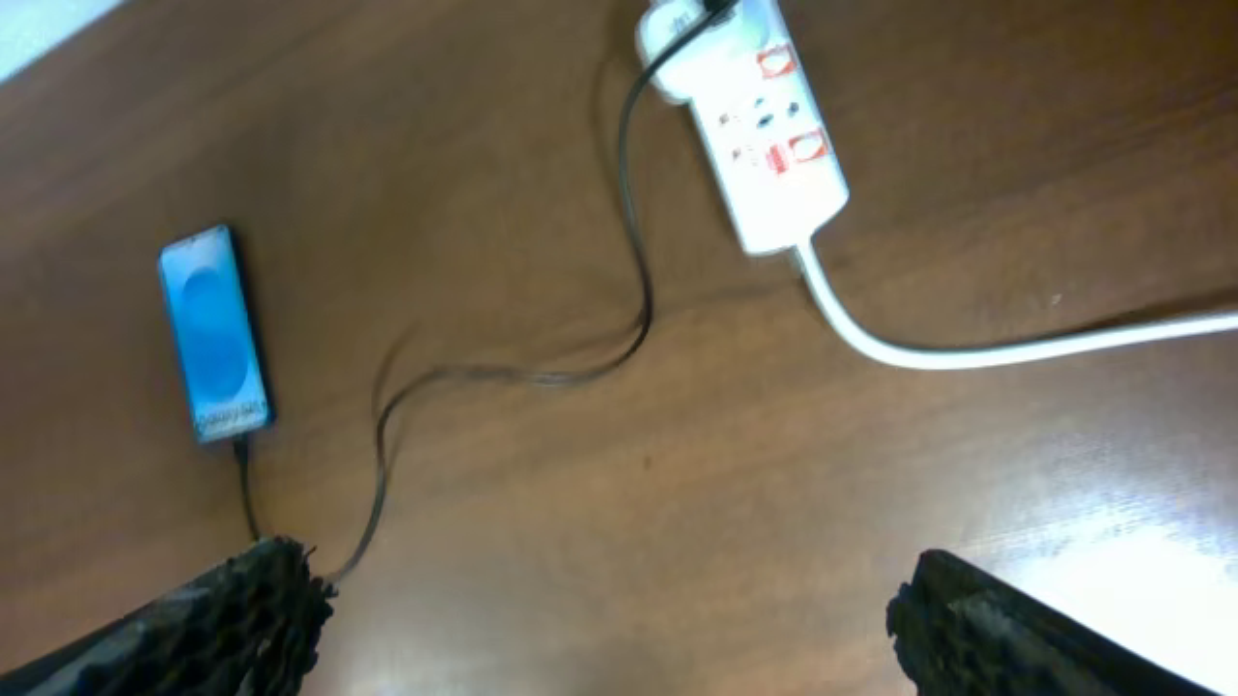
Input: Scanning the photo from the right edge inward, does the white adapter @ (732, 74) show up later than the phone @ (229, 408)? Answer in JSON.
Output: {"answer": "no"}
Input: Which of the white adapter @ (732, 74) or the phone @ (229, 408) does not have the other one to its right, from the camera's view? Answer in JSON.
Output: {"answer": "the white adapter"}
